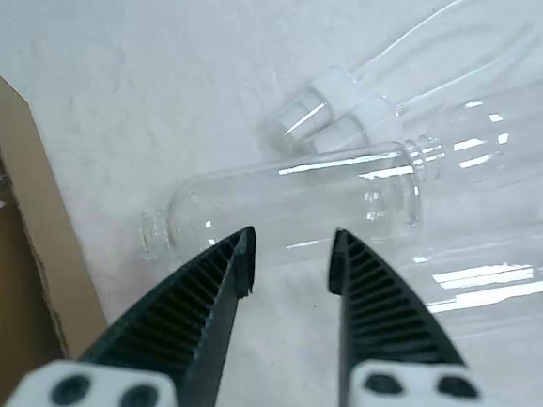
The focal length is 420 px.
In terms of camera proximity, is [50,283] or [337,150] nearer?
[50,283]

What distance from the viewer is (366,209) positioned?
199 millimetres

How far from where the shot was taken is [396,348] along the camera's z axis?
0.088 meters

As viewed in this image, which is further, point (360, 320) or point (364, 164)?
point (364, 164)

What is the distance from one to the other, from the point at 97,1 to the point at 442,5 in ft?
0.661

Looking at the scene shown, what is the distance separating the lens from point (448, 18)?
0.770ft

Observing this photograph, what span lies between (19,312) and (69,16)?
6.62 inches

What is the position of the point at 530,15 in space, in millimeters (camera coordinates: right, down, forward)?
(145, -106, 233)

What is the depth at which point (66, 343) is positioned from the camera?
0.138 m

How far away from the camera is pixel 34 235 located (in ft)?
0.505

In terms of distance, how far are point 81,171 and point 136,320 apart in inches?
5.67

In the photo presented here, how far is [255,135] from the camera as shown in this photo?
0.216 metres

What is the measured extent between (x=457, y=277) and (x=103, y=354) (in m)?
0.154

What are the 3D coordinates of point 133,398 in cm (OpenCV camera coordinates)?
(-2.3, 3.2, 7.1)

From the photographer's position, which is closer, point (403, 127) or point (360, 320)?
point (360, 320)

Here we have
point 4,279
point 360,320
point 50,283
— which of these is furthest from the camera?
point 4,279

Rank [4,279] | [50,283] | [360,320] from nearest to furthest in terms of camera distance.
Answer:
[360,320]
[50,283]
[4,279]

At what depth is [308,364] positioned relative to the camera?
0.586 ft

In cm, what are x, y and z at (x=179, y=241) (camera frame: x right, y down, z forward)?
(-4.3, 1.8, 19.9)

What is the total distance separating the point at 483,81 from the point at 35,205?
0.219m

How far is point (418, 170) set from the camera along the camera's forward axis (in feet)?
0.669

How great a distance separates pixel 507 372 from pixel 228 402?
115mm

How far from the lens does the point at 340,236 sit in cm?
13.6
